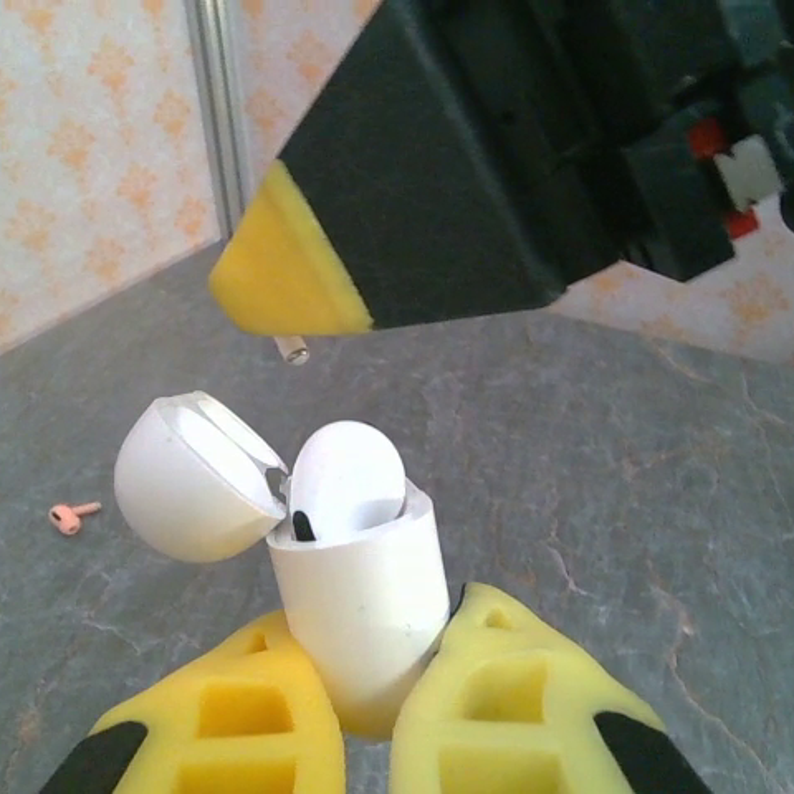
Which sits closer to the frame's left border: the pink earbud seen at (65, 516) or the lid?
The pink earbud
Would the white earbud seen at (348, 475) need a longer hook than the pink earbud seen at (65, 516) to pull it in to the camera?
No
If depth keying removed only the more distant of the pink earbud seen at (65, 516) and the lid, would the lid disappear from the picture?
No
For an arm entering from the left edge of the camera's view, which of the lid or the white earbud seen at (348, 475) is first in line?
The lid
Using column numbers that increase to the right, is the column of the white earbud seen at (348, 475) the bigger number compared with the pink earbud seen at (65, 516)?
Yes
